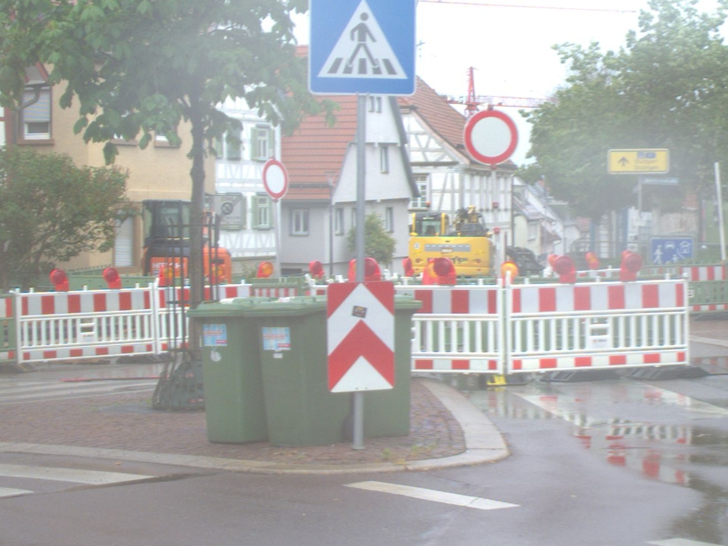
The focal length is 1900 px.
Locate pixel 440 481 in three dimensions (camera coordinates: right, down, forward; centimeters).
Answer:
(51, 139, 1268)

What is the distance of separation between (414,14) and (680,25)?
28.0 meters

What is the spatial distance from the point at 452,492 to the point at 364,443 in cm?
721

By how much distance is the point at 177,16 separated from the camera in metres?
16.3

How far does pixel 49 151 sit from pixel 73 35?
18.2 metres

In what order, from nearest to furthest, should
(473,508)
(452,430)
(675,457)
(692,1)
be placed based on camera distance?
(473,508)
(452,430)
(675,457)
(692,1)

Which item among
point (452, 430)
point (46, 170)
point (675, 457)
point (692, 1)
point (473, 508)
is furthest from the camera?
point (692, 1)

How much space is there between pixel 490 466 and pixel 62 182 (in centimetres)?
2228

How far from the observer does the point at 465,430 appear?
42.5 feet

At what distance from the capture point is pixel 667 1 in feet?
131

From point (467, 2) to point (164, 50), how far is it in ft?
14.9

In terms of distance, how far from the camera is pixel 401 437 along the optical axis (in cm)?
2013

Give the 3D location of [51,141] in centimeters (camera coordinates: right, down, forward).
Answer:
(-690, -288, 4193)

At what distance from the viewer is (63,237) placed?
116ft

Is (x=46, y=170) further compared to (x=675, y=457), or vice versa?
(x=46, y=170)

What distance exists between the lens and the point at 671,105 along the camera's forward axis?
41.3 metres

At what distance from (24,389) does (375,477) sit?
163 inches

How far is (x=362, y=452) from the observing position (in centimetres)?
2005

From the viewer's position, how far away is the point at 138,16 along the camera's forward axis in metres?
16.4

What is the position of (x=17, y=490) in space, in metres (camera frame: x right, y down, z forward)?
(-2.21, 1.38, 12.16)

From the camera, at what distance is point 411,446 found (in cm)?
2010

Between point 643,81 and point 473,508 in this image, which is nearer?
point 473,508
